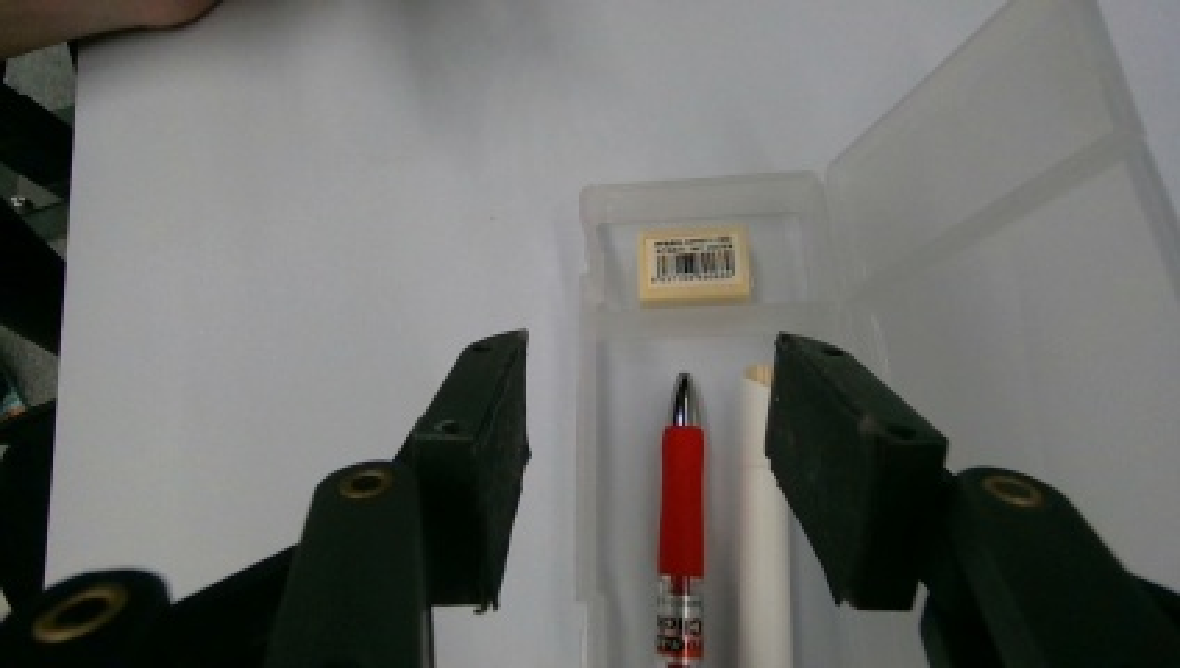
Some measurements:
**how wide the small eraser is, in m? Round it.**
0.03

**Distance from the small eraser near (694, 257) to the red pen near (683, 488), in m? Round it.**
0.07

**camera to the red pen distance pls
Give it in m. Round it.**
0.16

